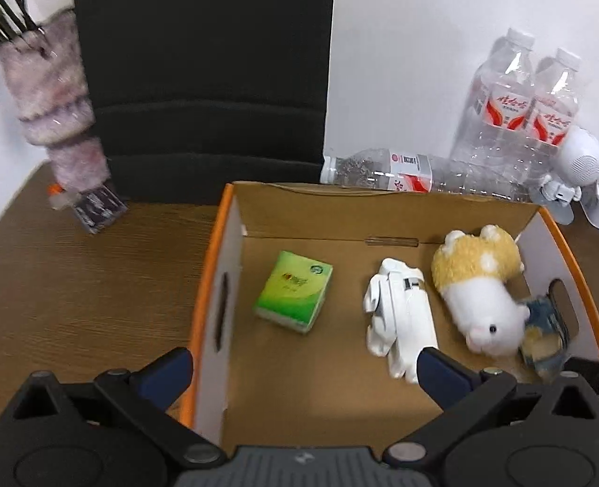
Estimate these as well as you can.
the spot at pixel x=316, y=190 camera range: 12.3in
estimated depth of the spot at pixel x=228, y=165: 14.0in
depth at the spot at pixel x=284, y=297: 11.3in
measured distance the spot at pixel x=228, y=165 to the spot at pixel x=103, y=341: 8.4in
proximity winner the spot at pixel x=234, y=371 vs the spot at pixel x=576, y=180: the spot at pixel x=234, y=371
